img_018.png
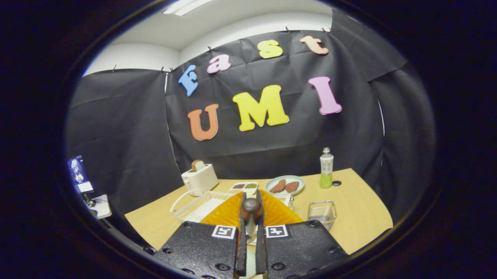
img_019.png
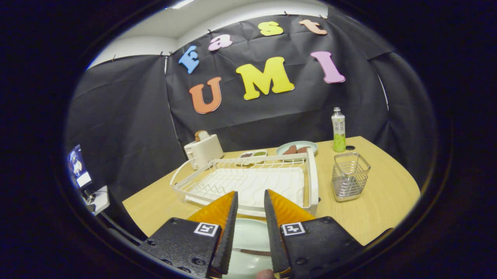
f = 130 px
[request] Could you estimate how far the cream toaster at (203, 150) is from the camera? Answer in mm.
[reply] 587 millimetres
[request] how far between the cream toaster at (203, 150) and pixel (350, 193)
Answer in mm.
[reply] 615 millimetres
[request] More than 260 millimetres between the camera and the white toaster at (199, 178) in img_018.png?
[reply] yes
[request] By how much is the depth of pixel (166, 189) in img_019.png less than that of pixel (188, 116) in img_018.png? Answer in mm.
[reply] 553 millimetres
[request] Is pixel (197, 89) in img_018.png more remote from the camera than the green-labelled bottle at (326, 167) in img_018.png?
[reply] yes
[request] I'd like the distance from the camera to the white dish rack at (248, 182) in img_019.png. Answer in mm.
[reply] 396 millimetres
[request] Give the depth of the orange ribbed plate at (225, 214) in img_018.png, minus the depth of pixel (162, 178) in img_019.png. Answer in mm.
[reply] -461 millimetres
